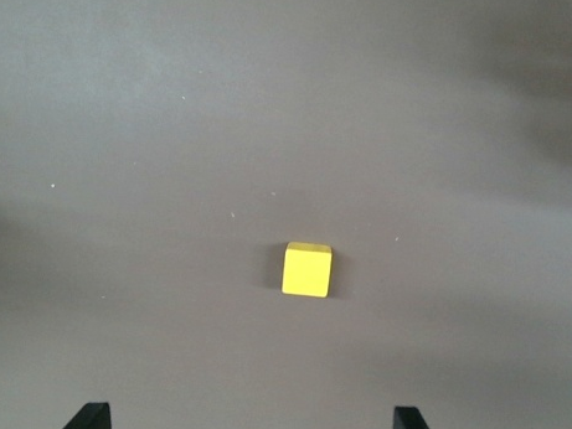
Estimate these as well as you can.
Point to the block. x=305, y=268
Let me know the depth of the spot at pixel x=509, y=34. Around 51.7 cm.
